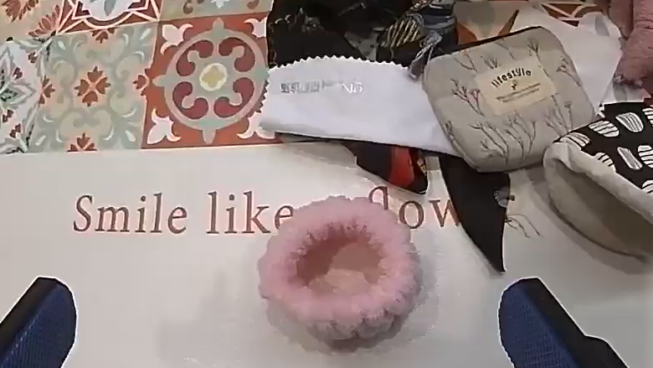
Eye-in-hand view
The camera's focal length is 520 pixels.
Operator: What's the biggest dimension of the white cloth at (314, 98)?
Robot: Probably 0.097 meters.
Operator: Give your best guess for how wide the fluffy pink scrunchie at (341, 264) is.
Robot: Looks like 0.075 meters.
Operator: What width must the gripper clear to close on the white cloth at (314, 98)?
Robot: 0.046 meters, roughly.
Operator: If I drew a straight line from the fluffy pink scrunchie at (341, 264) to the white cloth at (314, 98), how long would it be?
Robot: Approximately 0.095 meters.
